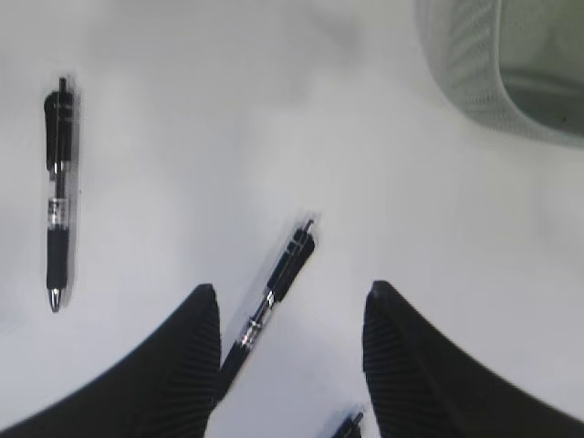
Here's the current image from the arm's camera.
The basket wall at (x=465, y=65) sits 22.5 centimetres from the camera.
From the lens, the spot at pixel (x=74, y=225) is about 28.4 centimetres away.
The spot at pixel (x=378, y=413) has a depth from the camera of 10.7 centimetres.
